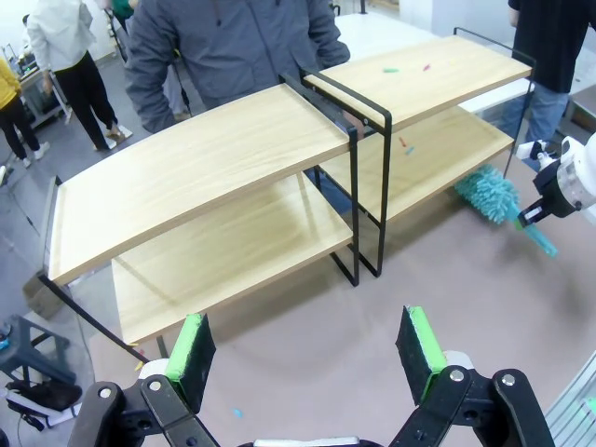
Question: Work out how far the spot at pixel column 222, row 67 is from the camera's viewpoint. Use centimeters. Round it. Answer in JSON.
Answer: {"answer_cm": 66}

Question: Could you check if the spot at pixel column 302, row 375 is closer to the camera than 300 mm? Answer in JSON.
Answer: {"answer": false}

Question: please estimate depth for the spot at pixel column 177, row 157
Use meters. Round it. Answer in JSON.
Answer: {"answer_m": 0.42}

